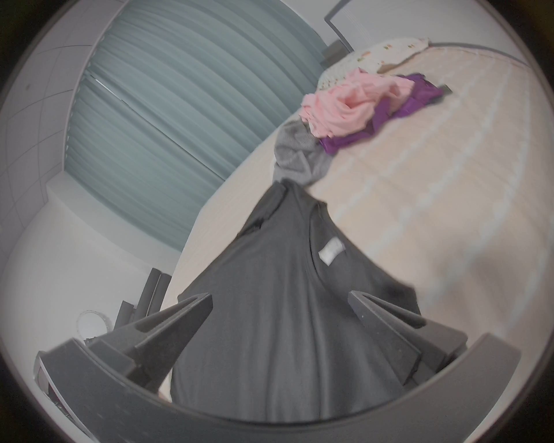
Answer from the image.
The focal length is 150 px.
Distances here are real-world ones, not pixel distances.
Question: How far is the spot at (140,213) located from the spot at (260,209)? Tell me briefly.
Answer: My estimate is 244.2 cm.

Question: In this picture, how far from the camera is the spot at (183,137)? Tell me briefly.
Answer: About 124.3 cm from the camera.

Question: Could you figure out which of the spot at (217,88) and the spot at (353,298) is farther away? Tell me briefly.
Answer: My answer is the spot at (217,88).

Question: What is the depth value of the spot at (140,213)? Tell me briefly.
Answer: 173.8 cm from the camera.

Question: Okay, the spot at (207,230) versus the spot at (173,198): which one's closer to the camera? Tell me briefly.
Answer: The spot at (207,230) is nearer.

Question: quick q: the spot at (260,209) under 50 cm from the cam? Answer yes or no.
Answer: yes

